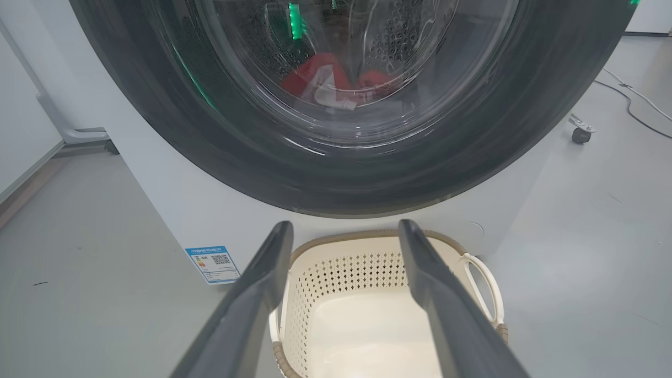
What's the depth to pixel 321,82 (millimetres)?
355 millimetres.
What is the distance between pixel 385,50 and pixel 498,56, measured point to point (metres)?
0.129 metres.
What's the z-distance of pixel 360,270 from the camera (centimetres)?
44.8 centimetres.
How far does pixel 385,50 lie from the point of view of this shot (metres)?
0.327 metres.
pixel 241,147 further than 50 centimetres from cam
No.
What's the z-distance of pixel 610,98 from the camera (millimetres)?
1087 millimetres.
